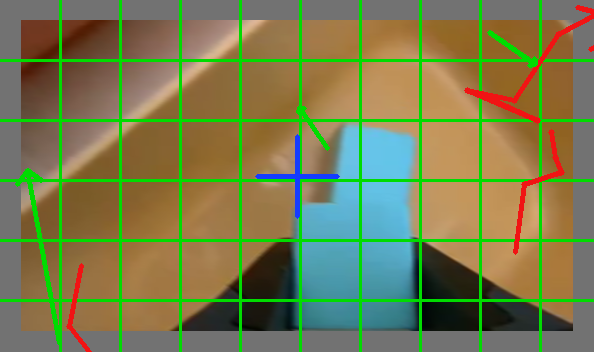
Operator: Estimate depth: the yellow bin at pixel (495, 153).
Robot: 170 millimeters
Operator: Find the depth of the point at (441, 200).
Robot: 166 millimeters
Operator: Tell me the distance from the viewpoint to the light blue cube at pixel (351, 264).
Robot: 88 millimeters
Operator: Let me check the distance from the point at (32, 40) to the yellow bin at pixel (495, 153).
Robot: 191 millimeters
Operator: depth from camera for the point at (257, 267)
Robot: 87 millimeters
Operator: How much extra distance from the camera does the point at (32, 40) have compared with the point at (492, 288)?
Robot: 65 millimeters
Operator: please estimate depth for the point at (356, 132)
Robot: 138 millimeters
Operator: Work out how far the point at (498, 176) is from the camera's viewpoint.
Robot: 169 millimeters
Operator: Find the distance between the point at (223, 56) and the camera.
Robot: 85 millimeters
